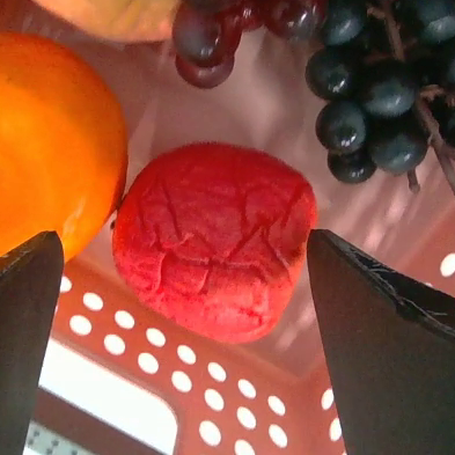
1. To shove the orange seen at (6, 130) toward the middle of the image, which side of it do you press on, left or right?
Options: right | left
left
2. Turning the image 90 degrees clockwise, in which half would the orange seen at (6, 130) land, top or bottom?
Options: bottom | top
top
